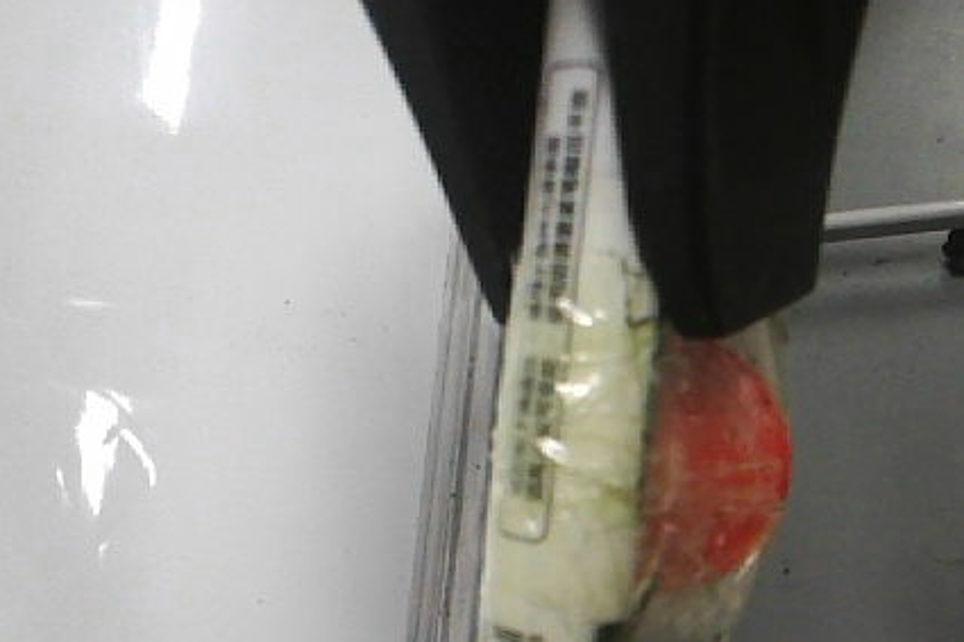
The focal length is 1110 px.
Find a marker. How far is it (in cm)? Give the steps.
Location: (563, 516)
Endpoints: (492, 477), (639, 490)
Span in pixels = sqrt((639 - 492)**2 + (490 - 477)**2) = 148 px
True span ~ 1.4 cm
Depth = focal length * true span / span in pixels = 1110 * 1.4 / 148 = 10.5 cm
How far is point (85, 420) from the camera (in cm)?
26.8
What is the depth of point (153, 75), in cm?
29.7
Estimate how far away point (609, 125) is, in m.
0.101
